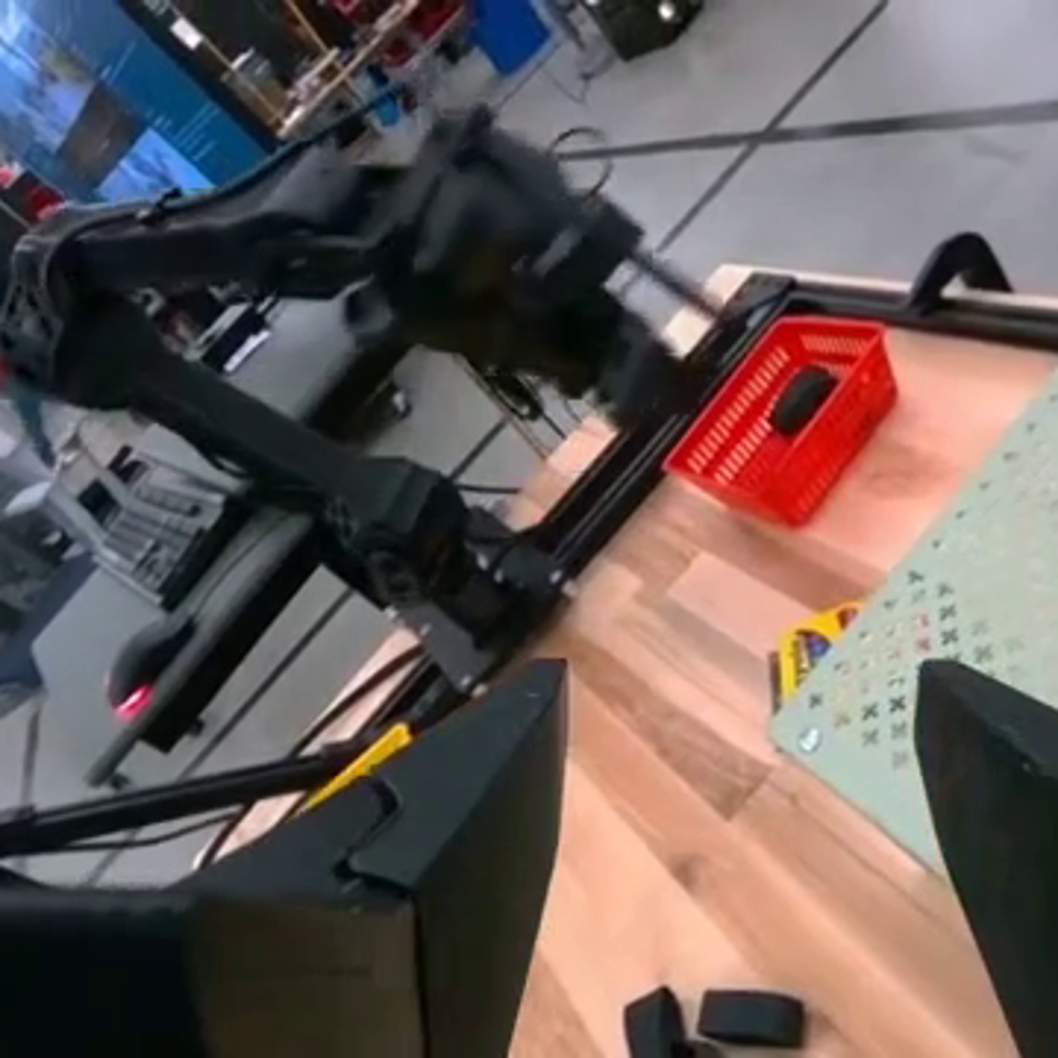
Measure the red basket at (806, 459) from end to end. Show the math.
Actual span ≈ 16.1 cm
Edge pixels: (727, 504), (864, 321)
Apparent span = √((864 - 727)² + (504 - 321)²) = 229 px
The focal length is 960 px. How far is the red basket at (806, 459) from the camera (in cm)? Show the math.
Distance = focal length × actual span / apparent span = 960 × 16.1 / 229 = 67.5 cm
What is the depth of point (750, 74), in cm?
393.5
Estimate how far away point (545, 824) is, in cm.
9.2
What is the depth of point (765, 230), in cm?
302.1
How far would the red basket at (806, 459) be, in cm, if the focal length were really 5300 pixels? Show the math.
Distance = focal length × actual span / apparent span = 5300 × 16.1 / 229 = 372.6 cm
